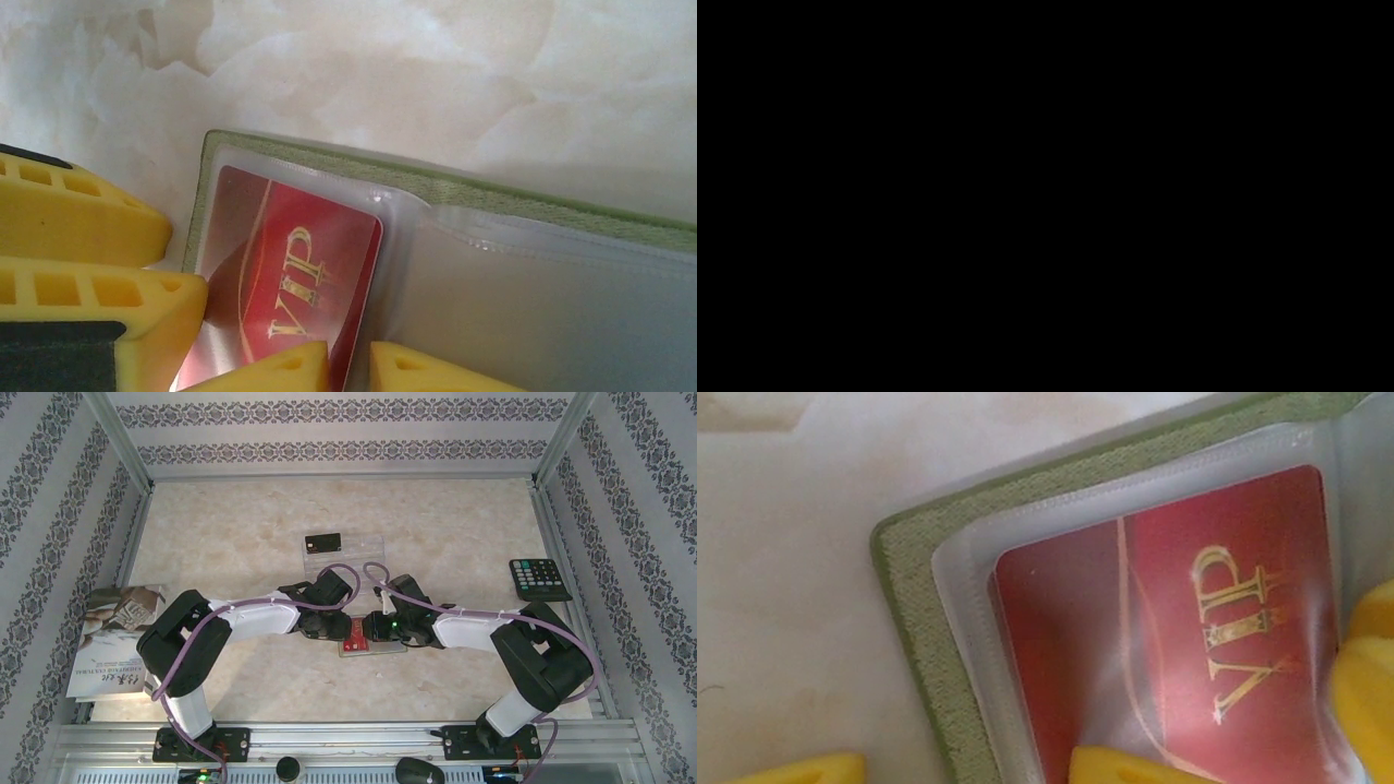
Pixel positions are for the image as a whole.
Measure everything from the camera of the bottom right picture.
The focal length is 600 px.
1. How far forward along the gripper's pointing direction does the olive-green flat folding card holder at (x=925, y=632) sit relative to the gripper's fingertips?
0.7cm
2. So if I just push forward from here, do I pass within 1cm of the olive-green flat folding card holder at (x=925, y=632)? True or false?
false
